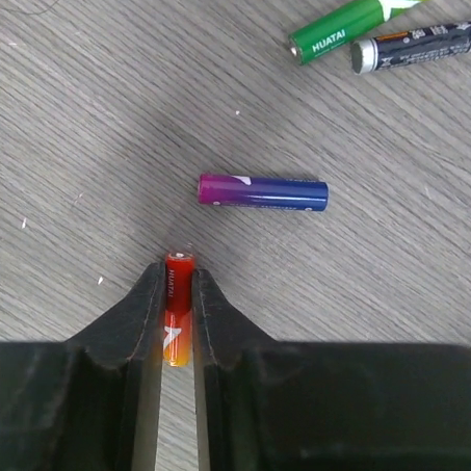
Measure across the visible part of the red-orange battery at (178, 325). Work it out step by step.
Actual size ≈ 4.1 cm
Opposite edges: (177, 366), (180, 252)
Size in pixels = √((180 − 177)² + (366 − 252)²) = 114 px
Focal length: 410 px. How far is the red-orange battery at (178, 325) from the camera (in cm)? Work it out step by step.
Depth = focal length × actual size ÷ size in pixels = 410 × 4.1 ÷ 114 = 14.7 cm
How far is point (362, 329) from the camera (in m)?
0.15
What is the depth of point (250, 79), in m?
0.13
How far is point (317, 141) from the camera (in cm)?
13.6
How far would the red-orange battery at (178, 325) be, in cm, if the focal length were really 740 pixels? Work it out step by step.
Depth = focal length × actual size ÷ size in pixels = 740 × 4.1 ÷ 114 = 26.6 cm
